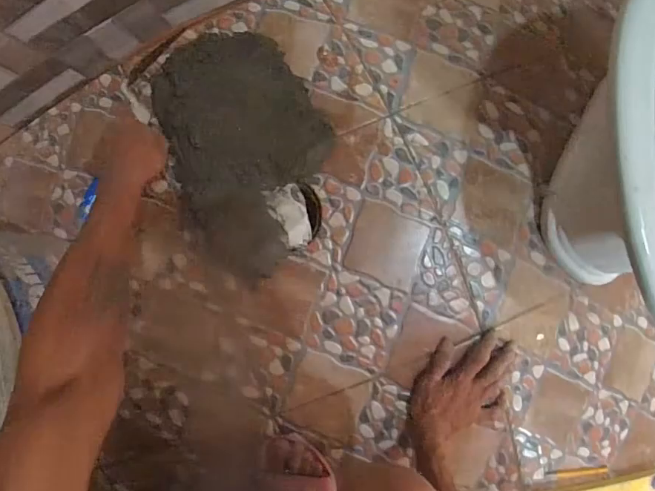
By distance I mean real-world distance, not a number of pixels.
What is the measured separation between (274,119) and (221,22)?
6.63 inches

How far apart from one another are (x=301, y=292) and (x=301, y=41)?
331 millimetres

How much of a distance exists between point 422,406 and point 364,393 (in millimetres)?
80

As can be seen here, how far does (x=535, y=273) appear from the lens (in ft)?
1.835

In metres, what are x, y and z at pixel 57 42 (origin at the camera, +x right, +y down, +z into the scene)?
(-0.316, -0.268, 0.458)

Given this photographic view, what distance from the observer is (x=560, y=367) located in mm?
555

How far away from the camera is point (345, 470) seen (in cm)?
56.4

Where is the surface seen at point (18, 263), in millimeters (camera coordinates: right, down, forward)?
(-308, 11, 385)

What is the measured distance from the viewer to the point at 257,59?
0.556 meters

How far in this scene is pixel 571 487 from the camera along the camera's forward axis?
0.553 m

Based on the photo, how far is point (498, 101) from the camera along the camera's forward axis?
0.561 metres

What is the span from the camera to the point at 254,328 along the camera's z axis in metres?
0.566

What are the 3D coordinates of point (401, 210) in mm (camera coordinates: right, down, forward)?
(94, -45, 569)

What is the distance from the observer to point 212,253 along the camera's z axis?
56.3 cm

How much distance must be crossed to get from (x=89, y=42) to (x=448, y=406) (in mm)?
663

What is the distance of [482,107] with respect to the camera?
22.14 inches
